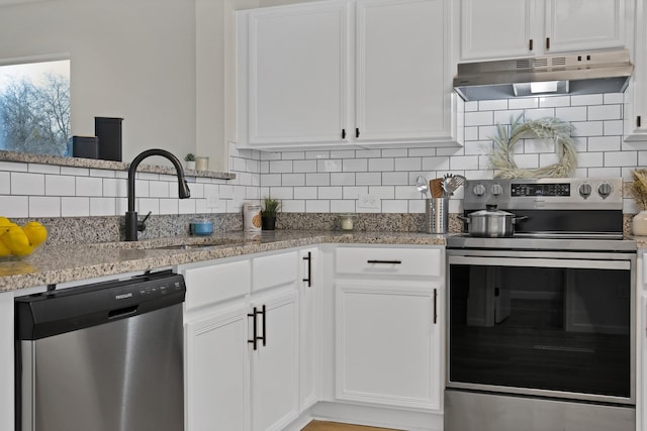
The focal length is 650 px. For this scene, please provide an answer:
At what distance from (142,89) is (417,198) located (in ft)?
6.54

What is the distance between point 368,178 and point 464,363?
123cm

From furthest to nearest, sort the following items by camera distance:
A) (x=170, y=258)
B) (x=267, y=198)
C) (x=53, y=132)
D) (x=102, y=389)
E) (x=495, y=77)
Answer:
(x=53, y=132) > (x=267, y=198) > (x=495, y=77) > (x=170, y=258) > (x=102, y=389)

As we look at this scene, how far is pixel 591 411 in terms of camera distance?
2734mm

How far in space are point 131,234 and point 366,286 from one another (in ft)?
3.54

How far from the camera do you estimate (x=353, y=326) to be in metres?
3.07

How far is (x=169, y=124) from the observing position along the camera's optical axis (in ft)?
13.8

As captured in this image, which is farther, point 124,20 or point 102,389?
point 124,20

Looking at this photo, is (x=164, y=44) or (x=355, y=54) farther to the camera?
(x=164, y=44)

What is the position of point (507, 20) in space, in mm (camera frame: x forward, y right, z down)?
(3129, 881, -932)

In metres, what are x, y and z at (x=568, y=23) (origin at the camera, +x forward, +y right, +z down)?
(3.04, 1.14, -0.89)

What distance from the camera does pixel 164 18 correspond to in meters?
4.25

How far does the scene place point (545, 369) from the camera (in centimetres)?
282

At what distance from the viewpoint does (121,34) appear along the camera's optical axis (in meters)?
4.39

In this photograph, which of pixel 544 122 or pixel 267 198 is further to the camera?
pixel 267 198

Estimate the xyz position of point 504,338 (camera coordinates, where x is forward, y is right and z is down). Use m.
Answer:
(2.87, 0.79, 0.54)

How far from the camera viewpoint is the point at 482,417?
9.53ft

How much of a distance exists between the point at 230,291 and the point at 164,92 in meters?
2.32

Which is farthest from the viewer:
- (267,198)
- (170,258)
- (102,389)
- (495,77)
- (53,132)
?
(53,132)

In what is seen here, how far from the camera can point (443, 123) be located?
323cm

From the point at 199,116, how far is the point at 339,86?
79cm

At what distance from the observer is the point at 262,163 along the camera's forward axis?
3936 mm

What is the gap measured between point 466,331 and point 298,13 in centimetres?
186
